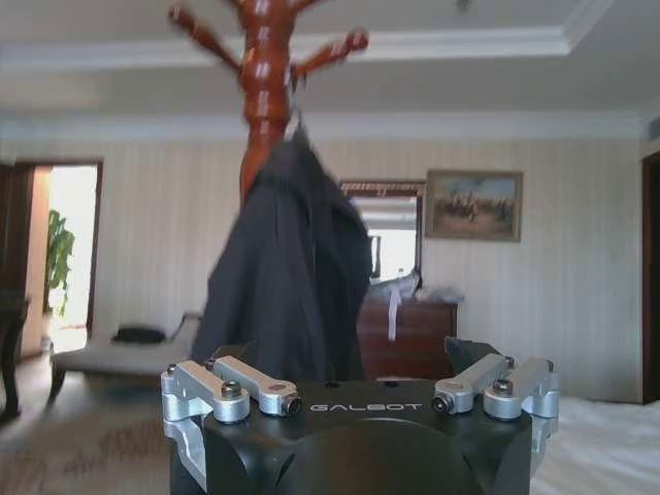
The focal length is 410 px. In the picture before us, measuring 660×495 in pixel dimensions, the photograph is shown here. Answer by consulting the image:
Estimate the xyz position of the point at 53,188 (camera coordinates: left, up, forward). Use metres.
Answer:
(2.920, 0.679, 4.224)

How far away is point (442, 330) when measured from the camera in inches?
120.96

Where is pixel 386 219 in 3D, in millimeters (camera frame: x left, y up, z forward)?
(-484, 301, 3627)

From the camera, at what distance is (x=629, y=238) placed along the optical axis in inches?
135.09

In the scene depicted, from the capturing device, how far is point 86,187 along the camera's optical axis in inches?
162.55

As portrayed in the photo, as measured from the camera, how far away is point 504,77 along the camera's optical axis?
9.721 feet

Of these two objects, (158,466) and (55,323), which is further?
(55,323)

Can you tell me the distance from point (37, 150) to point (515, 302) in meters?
4.88

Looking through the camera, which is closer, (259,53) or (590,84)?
(259,53)

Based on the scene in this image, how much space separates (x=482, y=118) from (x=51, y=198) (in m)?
4.39

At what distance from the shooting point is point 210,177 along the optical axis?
3.89 meters

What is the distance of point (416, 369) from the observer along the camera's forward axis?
3.08 m

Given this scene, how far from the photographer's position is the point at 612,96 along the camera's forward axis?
3.19m

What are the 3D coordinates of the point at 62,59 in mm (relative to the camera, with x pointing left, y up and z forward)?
(1956, 1408, 2926)

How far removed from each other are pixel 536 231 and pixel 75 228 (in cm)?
444.8

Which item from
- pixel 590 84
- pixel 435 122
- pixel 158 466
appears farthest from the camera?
pixel 435 122

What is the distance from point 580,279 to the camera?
136.09 inches

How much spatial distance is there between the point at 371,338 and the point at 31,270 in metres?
3.62

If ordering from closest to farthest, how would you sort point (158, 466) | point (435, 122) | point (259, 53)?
point (259, 53)
point (158, 466)
point (435, 122)

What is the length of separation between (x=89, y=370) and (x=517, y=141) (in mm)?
4010

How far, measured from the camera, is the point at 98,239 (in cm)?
398.3

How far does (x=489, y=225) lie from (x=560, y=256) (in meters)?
0.65

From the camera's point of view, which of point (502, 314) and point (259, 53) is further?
point (502, 314)
